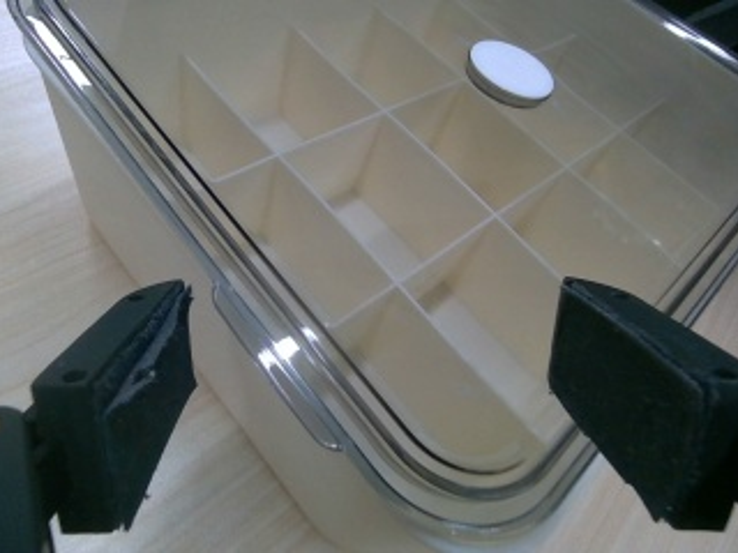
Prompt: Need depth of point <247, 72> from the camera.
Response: 22.1 cm

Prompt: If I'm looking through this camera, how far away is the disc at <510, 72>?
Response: 19.8 cm

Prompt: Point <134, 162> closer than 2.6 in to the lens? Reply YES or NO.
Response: NO

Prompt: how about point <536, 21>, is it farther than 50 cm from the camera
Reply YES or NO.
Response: NO

